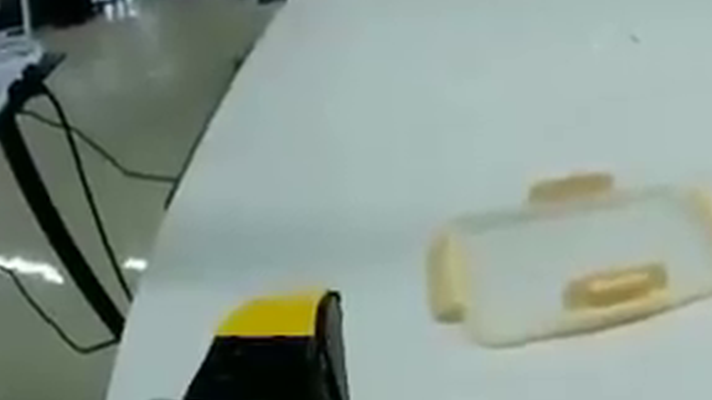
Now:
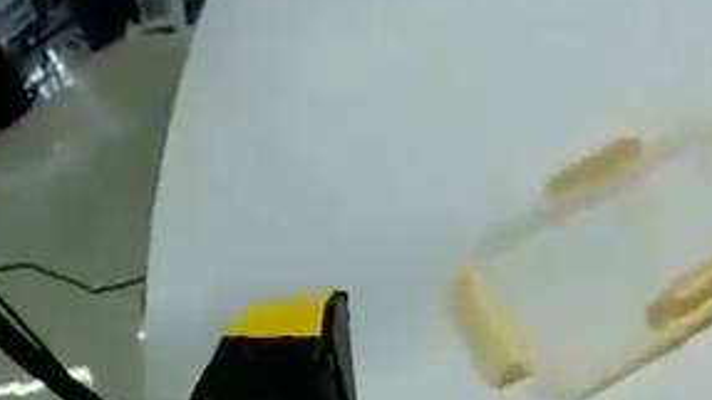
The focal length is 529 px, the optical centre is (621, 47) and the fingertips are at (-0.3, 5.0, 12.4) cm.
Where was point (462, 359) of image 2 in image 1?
[420, 294]
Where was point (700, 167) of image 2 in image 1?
[655, 214]
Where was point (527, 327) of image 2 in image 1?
[475, 286]
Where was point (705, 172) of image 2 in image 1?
[658, 219]
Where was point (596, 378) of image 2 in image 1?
[516, 336]
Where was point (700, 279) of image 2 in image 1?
[614, 281]
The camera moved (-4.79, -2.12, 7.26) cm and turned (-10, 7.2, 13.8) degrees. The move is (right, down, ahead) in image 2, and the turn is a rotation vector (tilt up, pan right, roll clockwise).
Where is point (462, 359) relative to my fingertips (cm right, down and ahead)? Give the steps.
Same point in image 1: (420, 294)
Lens distortion: large, but it has little effect on this depth
Corrected for the turn = (420, 294) rotated by (10, -7.2, -13.8) degrees = (412, 245)
Shift in y = 245 - 359 = -114 px
Pixels from centre = 245 - 47 = 198 px
Depth = (focal length * move down - pixels from centre * move ahead) / shift = (529 * (-2.12) - 198 * 7.26) / (-114) = (-1121.48 - 1437.48) / (-114) = -2558.96 / (-114) = 22.4 cm
Right of the camera ~ -8.0 cm
Down from the camera ~ 15.7 cm
From the fingertips = (right, down, depth) - fingertips = (-8.0, 15.7, 22.4) - (-0.3, 5.0, 12.4) = (-7.7, 10.7, 10.0) cm
Would closing now pinch that exact spot? no
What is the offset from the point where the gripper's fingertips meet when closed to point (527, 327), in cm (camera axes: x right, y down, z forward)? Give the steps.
Same point in image 1: (475, 286)
Lens distortion: large, but it has little effect on this depth
Corrected for the turn = (475, 286) rotated by (10, -7.2, -13.8) degrees = (463, 223)
Shift in y = 223 - 327 = -104 px
Pixels from centre = 223 - 47 = 176 px
Depth = (focal length * move down - pixels from centre * move ahead) / shift = (529 * (-2.12) - 176 * 7.26) / (-104) = (-1121.48 - 1277.76) / (-104) = -2399.24 / (-104) = 23.1 cm
Right of the camera ~ -4.6 cm
Down from the camera ~ 13.8 cm
From the fingertips = (right, down, depth) - fingertips = (-4.6, 13.8, 23.1) - (-0.3, 5.0, 12.4) = (-4.3, 8.8, 10.7) cm
Would closing now pinch that exact spot? no
